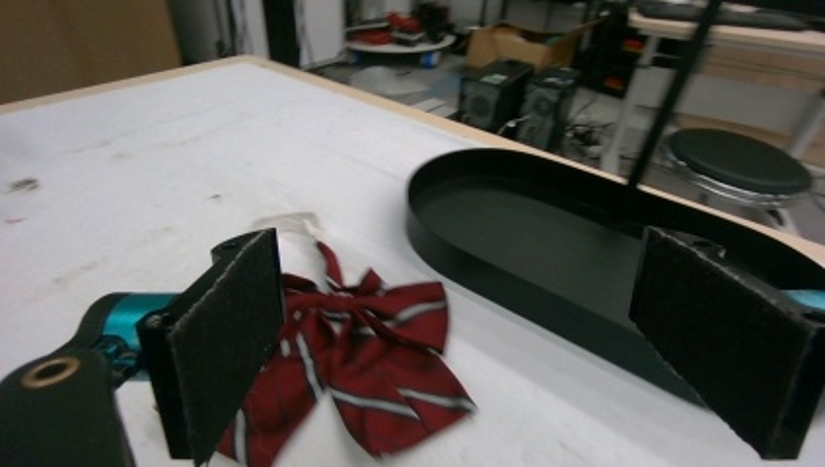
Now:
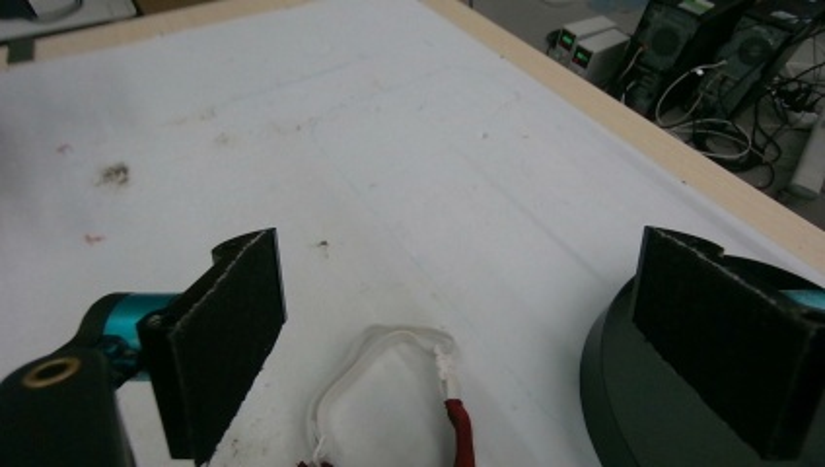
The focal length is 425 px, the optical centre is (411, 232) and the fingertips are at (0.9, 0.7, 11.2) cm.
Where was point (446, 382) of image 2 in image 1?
[314, 236]
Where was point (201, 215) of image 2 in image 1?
[110, 196]
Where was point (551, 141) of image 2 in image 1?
[374, 128]
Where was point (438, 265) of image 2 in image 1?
[303, 193]
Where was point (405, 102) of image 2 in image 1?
[266, 121]
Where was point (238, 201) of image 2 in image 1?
[141, 185]
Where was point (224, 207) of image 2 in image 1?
[130, 190]
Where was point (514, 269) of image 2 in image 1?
[356, 188]
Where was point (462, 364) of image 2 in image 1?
[325, 232]
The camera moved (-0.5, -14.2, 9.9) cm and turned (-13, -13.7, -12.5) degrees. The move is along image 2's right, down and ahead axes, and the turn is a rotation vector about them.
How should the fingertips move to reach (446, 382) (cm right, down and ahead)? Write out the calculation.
Same point in image 1: (314, 236)
Lens distortion: small
Without the rotation = (314, 236) rotated by (13, 13.7, 12.5) degrees = (428, 129)
Disparity in y = 129 - 382 = -253 px
Pixels from centre = 129 - 232 = -103 px
Depth = (focal length * move down - pixels from centre * move ahead) / disparity = (425 * (-14.2) - (-103) * 9.9) / (-253) = (-6035 - (-1019.7)) / (-253) = -5015.3 / (-253) = 19.8 cm
Right of the camera = (x - centre x) * depth / focal length = (446 - 411) * 19.8 / 425 = 1.6 cm
Down from the camera = (y - centre y) * depth / focal length = (382 - 232) * 19.8 / 425 = 7.0 cm
Offset = (right, down, depth) - fingertips = (1.6, 7.0, 19.8) - (0.9, 0.7, 11.2) = (0.7, 6.3, 8.6) cm
Between the fingers? no
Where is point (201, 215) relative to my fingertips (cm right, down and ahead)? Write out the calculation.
Same point in image 1: (110, 196)
Lens distortion: small
Without the rotation = (110, 196) rotated by (13, 13.7, 12.5) degrees = (253, 56)
Disparity in y = 56 - 215 = -159 px
Pixels from centre = 56 - 232 = -176 px
Depth = (focal length * move down - pixels from centre * move ahead) / disparity = (425 * (-14.2) - (-176) * 9.9) / (-159) = (-6035 - (-1742.4)) / (-159) = -4292.6 / (-159) = 27.0 cm
Right of the camera: about -13.5 cm
Down from the camera: about -1.1 cm
Offset = (right, down, depth) - fingertips = (-13.5, -1.1, 27.0) - (0.9, 0.7, 11.2) = (-14.4, -1.8, 15.8) cm
Between the fingers? no
